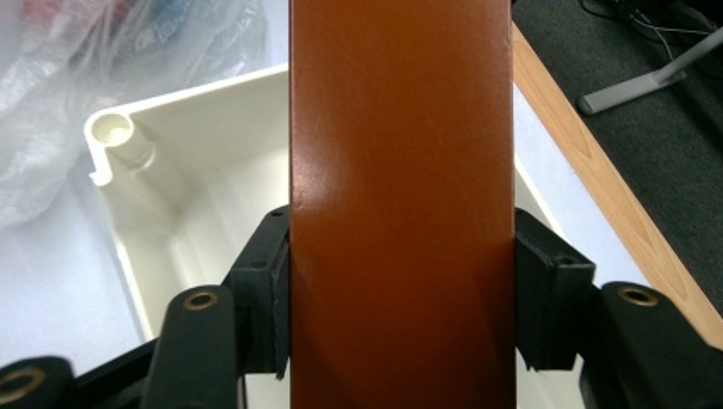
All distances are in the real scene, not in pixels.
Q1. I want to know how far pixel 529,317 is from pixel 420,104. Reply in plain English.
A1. About 4.9 cm, straight-line.

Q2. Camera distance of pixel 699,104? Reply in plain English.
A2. Depth: 138.8 cm.

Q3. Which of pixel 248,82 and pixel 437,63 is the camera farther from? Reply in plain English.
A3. Pixel 248,82 is further.

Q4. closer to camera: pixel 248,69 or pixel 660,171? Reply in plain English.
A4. Pixel 248,69, I think.

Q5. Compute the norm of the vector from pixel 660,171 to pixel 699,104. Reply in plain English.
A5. Straight line: 40.0 cm.

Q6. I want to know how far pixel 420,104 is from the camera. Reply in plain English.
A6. Pixel 420,104 sits about 7.9 cm away.

